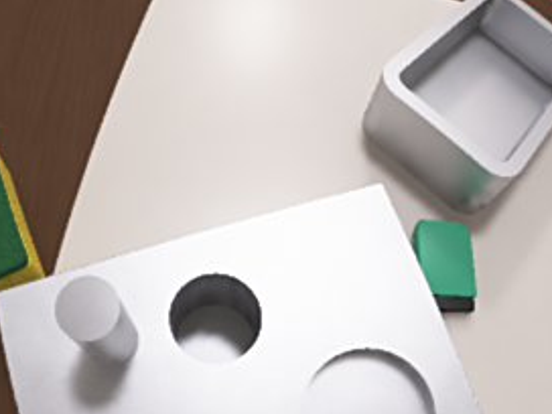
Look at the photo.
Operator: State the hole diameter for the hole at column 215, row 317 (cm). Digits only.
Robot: 3.4
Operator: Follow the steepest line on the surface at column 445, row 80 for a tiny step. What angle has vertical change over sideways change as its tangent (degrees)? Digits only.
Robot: 0
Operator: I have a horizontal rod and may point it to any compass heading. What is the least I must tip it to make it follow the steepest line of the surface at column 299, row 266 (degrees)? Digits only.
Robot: 0
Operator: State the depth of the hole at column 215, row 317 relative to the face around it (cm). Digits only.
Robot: 4.4
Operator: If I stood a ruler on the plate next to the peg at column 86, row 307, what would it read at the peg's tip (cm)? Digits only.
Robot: 4.3
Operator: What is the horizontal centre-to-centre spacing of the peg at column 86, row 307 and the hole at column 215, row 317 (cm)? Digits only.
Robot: 3.8
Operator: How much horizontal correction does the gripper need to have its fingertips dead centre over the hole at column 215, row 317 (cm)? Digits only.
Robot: 7.1
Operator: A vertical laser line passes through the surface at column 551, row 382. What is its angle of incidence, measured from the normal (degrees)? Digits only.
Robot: 0
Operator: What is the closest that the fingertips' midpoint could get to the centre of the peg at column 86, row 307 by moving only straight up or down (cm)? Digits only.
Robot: 8.8
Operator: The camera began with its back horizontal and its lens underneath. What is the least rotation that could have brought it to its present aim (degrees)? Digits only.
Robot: 27
